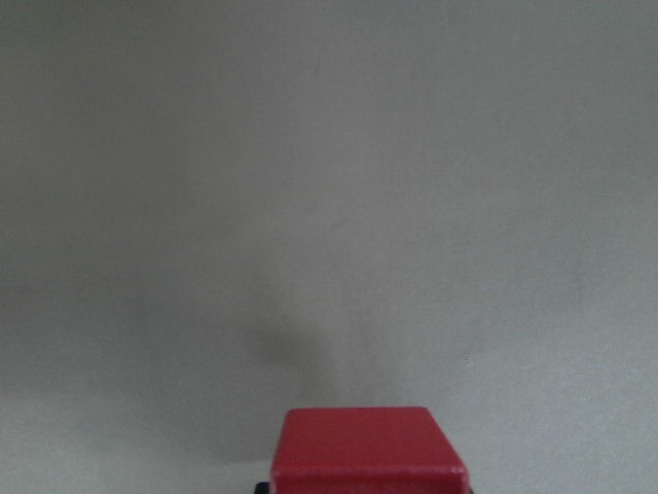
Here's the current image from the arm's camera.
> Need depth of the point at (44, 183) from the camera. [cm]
19.7 cm
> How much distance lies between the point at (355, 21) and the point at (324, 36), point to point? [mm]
16 mm
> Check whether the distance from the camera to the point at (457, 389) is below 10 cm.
no
